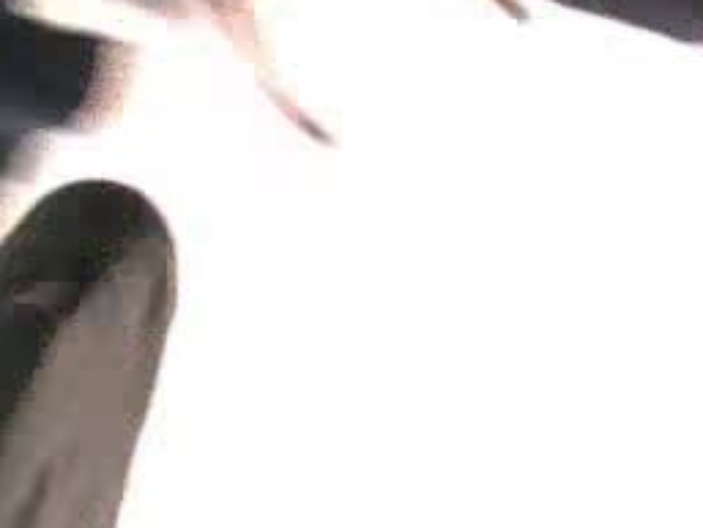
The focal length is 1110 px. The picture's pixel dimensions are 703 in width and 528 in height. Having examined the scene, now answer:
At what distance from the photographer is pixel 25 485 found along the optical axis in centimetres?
7.0

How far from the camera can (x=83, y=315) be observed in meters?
0.079

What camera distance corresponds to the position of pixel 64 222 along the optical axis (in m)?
0.091

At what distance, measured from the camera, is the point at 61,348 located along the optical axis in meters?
0.075

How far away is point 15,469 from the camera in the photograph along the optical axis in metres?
0.068
